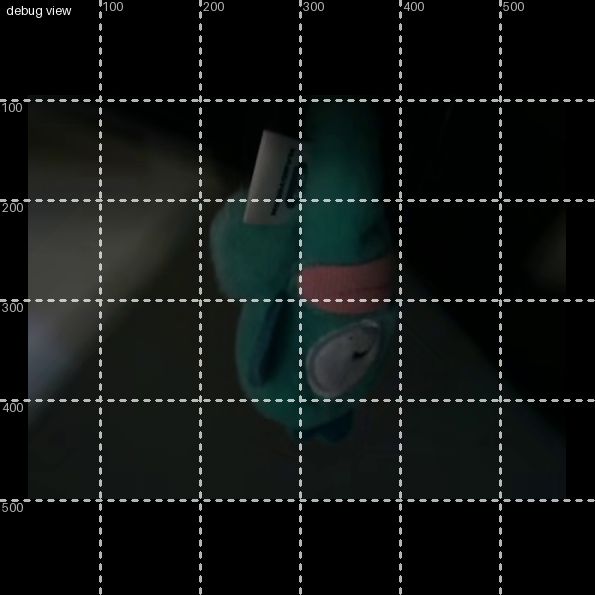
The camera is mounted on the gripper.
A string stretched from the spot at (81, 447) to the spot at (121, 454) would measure 2.0cm.
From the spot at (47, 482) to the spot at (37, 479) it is 0.5cm.
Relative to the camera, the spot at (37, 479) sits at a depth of 15.3cm.
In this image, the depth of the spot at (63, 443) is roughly 16.6cm.
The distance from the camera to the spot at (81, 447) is 16.6cm.
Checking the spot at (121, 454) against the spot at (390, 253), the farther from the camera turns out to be the spot at (121, 454).
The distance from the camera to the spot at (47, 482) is 15.3cm.
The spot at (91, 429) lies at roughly 17.1cm from the camera.
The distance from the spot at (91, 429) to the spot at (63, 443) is 1.3cm.
